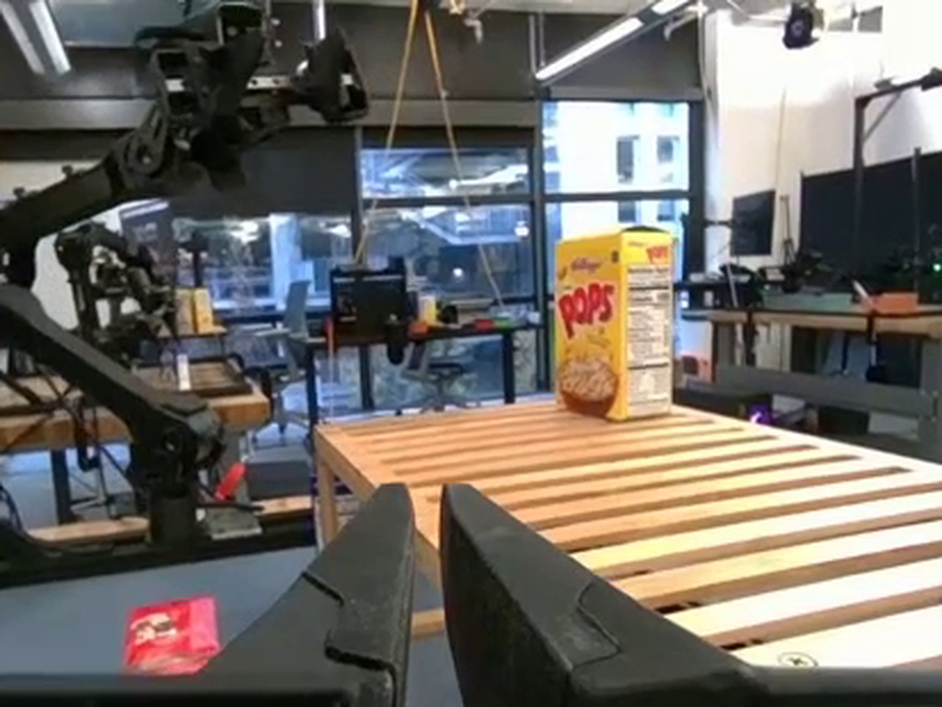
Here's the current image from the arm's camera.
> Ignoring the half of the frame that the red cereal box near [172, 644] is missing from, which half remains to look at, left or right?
left
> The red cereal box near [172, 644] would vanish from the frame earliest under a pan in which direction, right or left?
right
